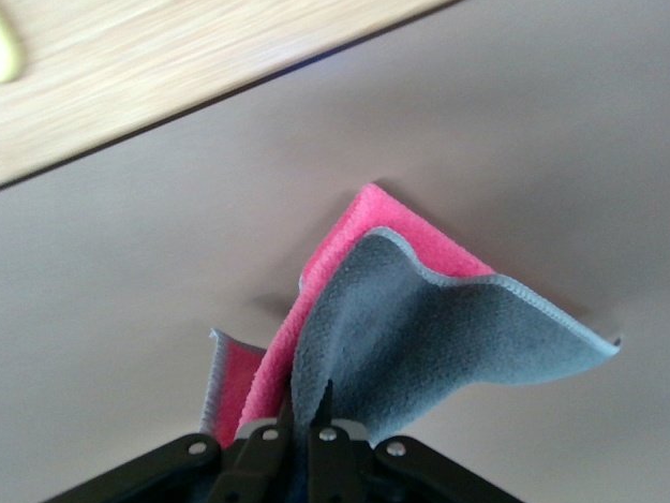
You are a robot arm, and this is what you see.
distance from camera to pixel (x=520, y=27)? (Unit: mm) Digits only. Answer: 172
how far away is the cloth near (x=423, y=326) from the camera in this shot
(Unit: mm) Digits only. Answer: 188
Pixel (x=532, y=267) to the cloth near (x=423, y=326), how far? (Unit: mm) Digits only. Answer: 71
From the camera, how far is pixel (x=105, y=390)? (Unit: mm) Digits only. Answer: 240
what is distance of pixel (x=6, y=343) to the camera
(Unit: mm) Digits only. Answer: 228
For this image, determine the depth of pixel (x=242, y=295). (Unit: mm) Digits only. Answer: 217
